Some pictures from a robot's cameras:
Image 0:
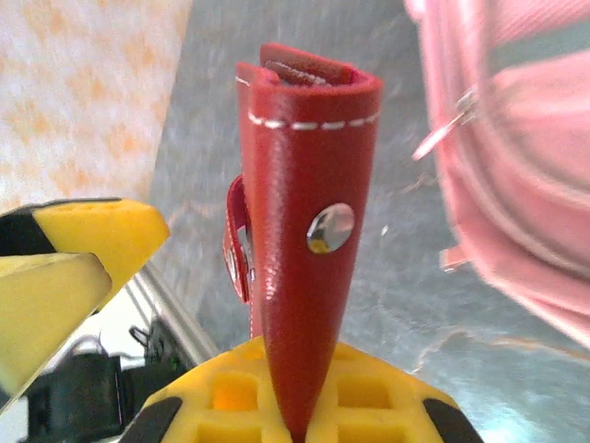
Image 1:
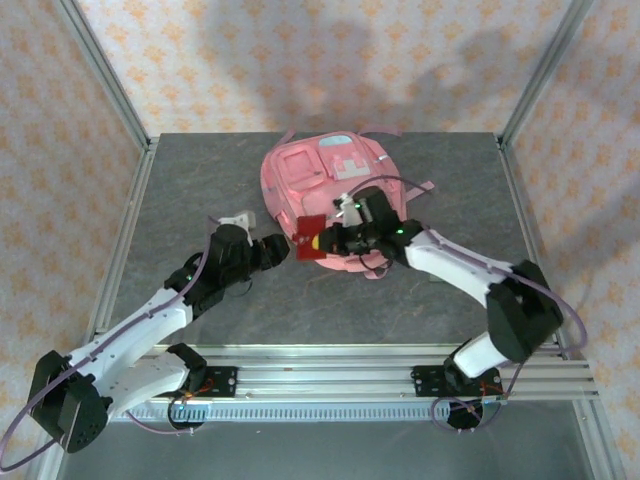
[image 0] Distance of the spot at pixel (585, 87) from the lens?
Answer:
About 4.1 in.
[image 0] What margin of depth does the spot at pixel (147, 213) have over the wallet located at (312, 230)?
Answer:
About 4.9 in.
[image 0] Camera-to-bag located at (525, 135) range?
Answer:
About 4.7 in.
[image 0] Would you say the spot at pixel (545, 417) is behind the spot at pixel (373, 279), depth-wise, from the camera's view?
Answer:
No.
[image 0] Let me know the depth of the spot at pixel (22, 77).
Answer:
About 19.5 in.
